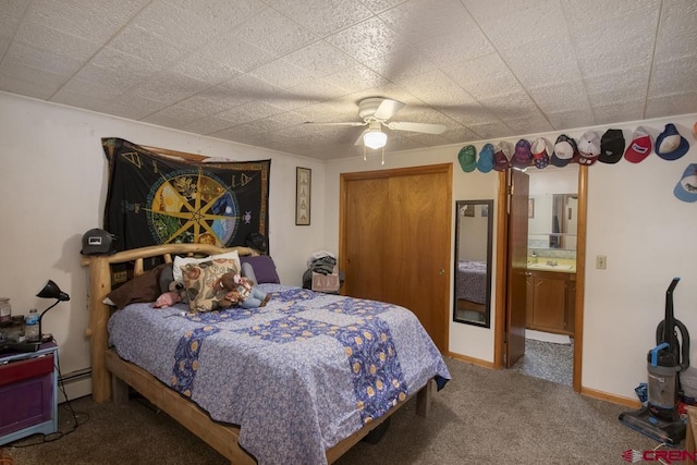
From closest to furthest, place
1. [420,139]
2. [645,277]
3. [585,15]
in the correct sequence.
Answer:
[585,15] < [645,277] < [420,139]

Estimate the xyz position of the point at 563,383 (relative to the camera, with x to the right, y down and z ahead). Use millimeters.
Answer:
(1969, 1386, 3236)

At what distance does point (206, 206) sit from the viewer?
3531 millimetres

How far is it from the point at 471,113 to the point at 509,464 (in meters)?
2.36

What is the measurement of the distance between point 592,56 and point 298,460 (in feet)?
7.73

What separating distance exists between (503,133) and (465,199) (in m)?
0.75

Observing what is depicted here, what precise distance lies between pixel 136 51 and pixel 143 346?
1.80 m

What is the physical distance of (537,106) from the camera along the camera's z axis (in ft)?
8.22

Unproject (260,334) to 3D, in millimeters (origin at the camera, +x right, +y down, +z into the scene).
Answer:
(-509, 594, 2051)

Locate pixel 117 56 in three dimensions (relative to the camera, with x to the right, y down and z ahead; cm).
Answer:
(-122, -93, 186)

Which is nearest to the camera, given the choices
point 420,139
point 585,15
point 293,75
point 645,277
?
point 585,15

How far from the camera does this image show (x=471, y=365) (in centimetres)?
362

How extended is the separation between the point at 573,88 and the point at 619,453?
2305 millimetres

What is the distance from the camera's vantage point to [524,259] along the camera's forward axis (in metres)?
4.00

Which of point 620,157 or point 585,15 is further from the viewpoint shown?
point 620,157

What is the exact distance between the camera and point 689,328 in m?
2.62

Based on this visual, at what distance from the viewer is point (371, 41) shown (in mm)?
1655

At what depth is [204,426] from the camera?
190 centimetres

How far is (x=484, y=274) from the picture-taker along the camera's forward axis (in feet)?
11.9

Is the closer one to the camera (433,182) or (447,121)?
(447,121)

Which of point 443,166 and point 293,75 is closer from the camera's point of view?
point 293,75

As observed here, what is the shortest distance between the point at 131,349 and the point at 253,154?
233 centimetres

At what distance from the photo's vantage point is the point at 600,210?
9.75 feet
